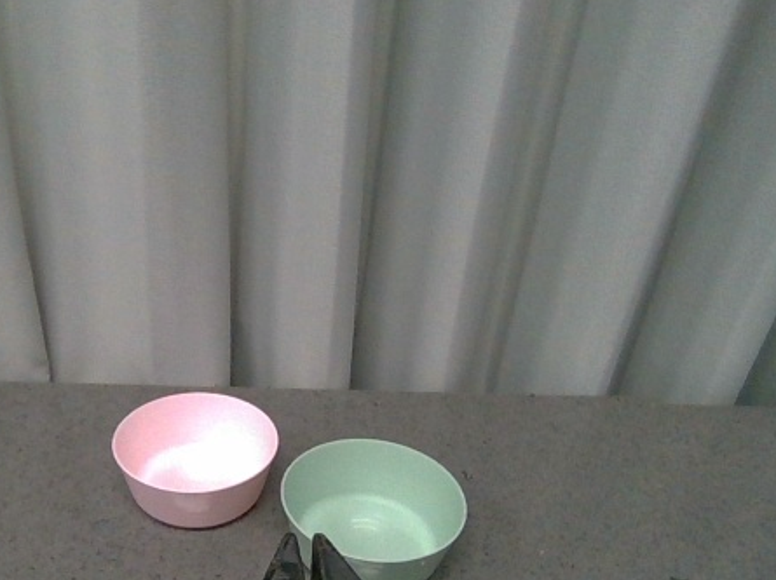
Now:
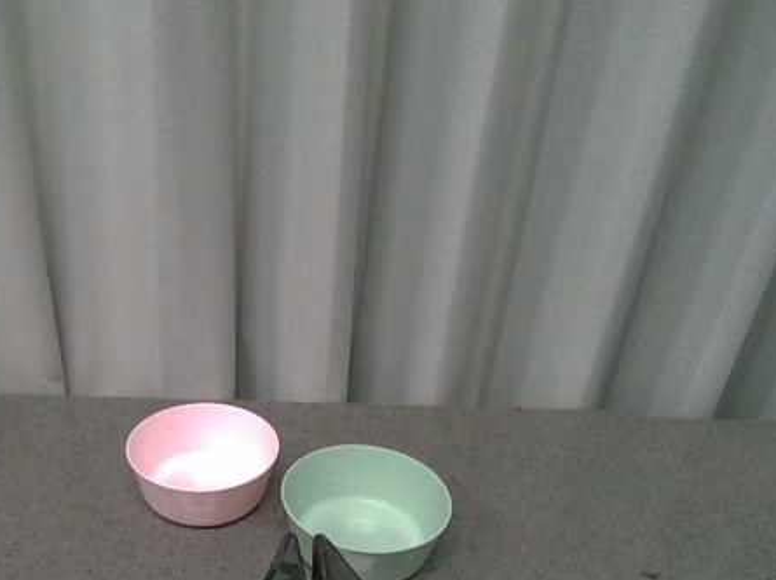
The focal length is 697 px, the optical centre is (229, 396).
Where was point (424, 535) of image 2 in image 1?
[437, 539]
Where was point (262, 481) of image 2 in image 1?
[260, 479]
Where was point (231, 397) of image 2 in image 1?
[226, 384]
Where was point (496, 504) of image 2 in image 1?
[511, 501]
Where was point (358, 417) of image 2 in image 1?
[362, 405]
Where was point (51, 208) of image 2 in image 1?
[30, 181]
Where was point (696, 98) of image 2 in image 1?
[736, 57]
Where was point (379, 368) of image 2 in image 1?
[383, 352]
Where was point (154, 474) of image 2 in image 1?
[143, 472]
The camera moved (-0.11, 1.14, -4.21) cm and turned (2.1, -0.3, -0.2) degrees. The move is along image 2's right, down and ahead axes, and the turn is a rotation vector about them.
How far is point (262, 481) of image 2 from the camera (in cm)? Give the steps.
In image 1: (260, 479)
Lens distortion: small
Corrected for the turn = (260, 479) rotated by (-2.1, 0.3, 0.2) degrees = (263, 505)
Disparity in y = 505 - 481 = 24 px
Pixels from centre = 505 - 396 = 109 px
Depth = (focal length * move down - pixels from centre * move ahead) / disparity = (697 * 1.14 - 109 * (-4.21)) / 24 = (794.58 - (-458.89)) / 24 = 1253.47 / 24 = 52.2 cm
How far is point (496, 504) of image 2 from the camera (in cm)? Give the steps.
In image 1: (511, 501)
Lens distortion: small
Corrected for the turn = (511, 501) rotated by (-2.1, 0.3, 0.2) degrees = (517, 529)
Disparity in y = 529 - 504 = 25 px
Pixels from centre = 529 - 396 = 133 px
Depth = (focal length * move down - pixels from centre * move ahead) / disparity = (697 * 1.14 - 133 * (-4.21)) / 25 = (794.58 - (-559.93)) / 25 = 1354.51 / 25 = 54.2 cm
